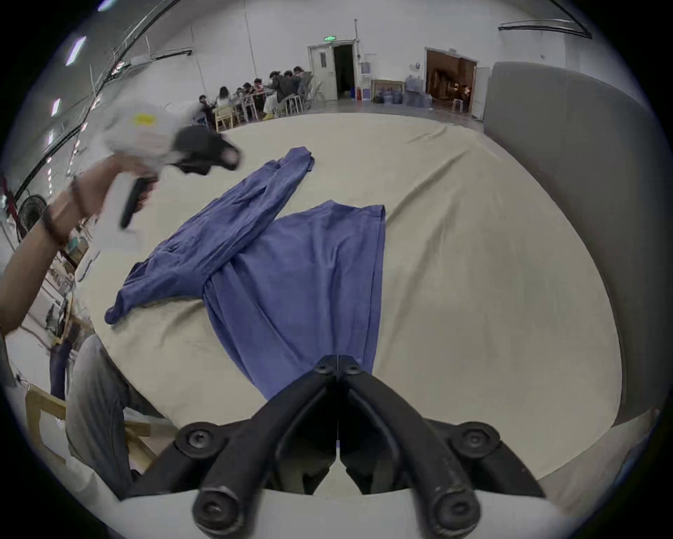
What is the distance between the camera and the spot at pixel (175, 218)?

About 41.2 cm

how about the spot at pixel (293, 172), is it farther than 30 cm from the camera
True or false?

True

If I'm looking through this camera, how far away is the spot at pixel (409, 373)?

About 17.8 cm

